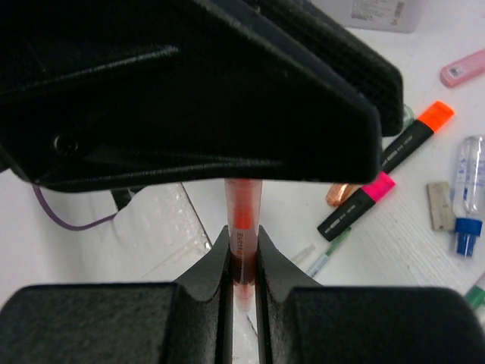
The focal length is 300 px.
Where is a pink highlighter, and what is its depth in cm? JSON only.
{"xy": [464, 70], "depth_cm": 34.5}
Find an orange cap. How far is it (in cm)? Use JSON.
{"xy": [440, 113], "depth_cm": 34.2}
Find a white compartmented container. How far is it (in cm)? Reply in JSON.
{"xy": [389, 15], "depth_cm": 38.1}
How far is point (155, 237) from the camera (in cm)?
45.7
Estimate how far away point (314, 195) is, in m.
0.389
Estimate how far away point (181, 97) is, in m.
0.058
